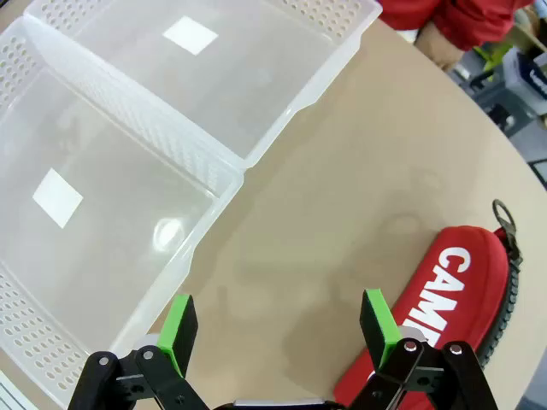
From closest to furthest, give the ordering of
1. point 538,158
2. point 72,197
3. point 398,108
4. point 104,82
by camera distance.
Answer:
1. point 104,82
2. point 72,197
3. point 398,108
4. point 538,158

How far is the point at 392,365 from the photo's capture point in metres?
0.08

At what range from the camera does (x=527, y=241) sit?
0.31 meters

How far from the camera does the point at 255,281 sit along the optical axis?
0.25 metres

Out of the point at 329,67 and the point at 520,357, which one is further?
the point at 520,357

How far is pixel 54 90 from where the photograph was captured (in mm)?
241

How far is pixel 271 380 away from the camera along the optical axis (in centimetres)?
24.2

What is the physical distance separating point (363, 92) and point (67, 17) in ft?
1.08

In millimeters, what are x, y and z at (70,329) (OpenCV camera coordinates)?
(-181, 104, 216)

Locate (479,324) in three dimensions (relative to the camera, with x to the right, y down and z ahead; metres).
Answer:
(0.155, 0.087, 0.192)

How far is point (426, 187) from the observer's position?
0.29m

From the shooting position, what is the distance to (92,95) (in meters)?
0.24

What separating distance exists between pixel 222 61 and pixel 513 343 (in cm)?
47.4

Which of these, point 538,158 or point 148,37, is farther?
point 538,158

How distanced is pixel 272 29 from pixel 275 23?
11 mm

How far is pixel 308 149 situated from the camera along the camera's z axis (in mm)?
280

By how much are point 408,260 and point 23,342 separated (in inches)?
13.50

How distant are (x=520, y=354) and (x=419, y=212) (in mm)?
261

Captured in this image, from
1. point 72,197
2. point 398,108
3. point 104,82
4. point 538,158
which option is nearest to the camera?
point 104,82

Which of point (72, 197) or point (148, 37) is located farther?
point (148, 37)

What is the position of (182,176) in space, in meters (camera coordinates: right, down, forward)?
(-0.079, -0.029, 0.252)

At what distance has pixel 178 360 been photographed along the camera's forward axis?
0.10 m

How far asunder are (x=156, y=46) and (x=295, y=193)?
8.02 inches
